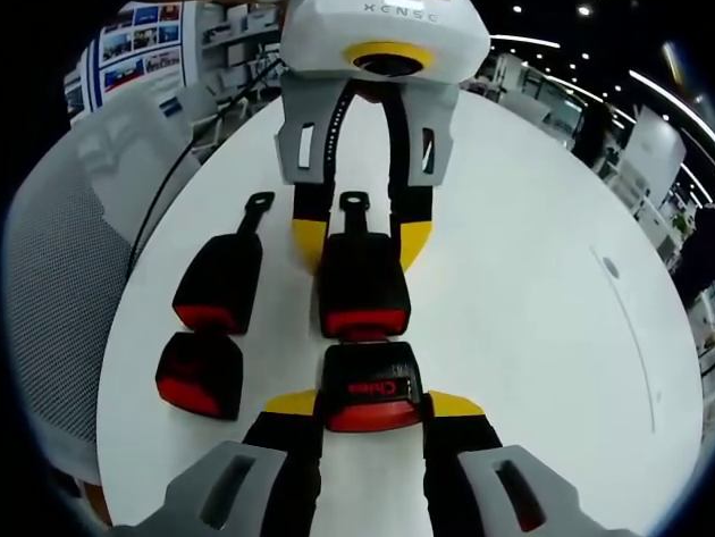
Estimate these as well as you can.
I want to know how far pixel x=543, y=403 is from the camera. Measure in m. approx. 0.118 m
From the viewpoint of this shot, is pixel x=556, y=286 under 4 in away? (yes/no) no
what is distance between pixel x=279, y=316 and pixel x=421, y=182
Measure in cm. approx. 12.7 cm
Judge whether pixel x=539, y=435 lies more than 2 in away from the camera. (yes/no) yes
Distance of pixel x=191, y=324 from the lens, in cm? approx. 13.0 cm
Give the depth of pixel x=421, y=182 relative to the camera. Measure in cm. approx. 13.7 cm
